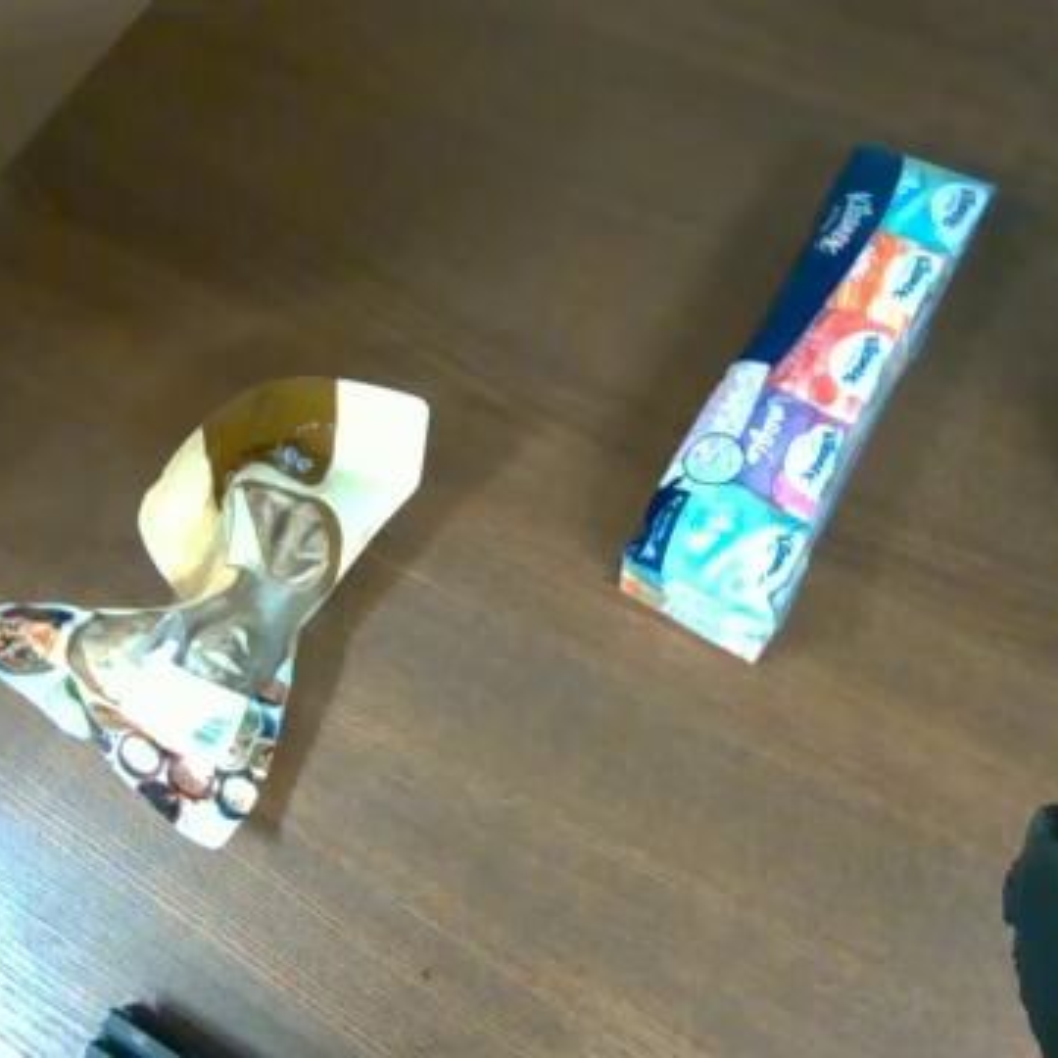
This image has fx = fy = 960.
Q1. Using only one horizontal arrow key, which one, right or left, walks a crosshair from the colourful tissue pack onto the wrapper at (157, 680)?
A1. Left

Q2. To shove the colourful tissue pack toward the middle of the image, which side of it do you press on, right or left?
A2. Right

Q3. Would the centre of the photo get closer to the wrapper if the wrapper were nudged slightly rightward?
A3. Yes

Q4. Sorting the colourful tissue pack and the wrapper by pixel row counted from the top, largest first, which ends up first in the list: the wrapper or the colourful tissue pack?
A4. The wrapper

Q5. Tearing strips off a print of this image starting at its bottom, which of the wrapper or the colourful tissue pack is torn away first?
A5. The wrapper

